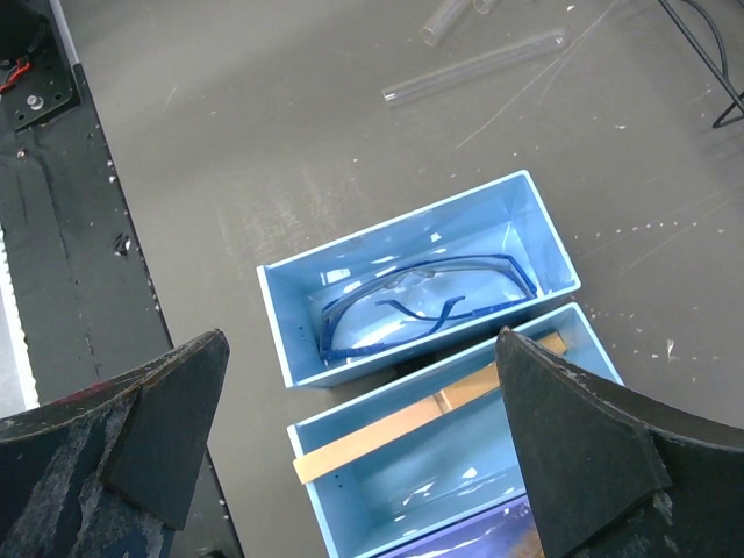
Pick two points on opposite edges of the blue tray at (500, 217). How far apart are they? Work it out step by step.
Physical span ~ 16.6 cm
Opposite edges: (273, 337), (557, 234)
Apparent span = sqrt((557 - 273)**2 + (337 - 234)**2) = 302 px
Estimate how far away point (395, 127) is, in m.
0.364
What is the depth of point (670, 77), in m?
0.332
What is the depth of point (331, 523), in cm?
23.3
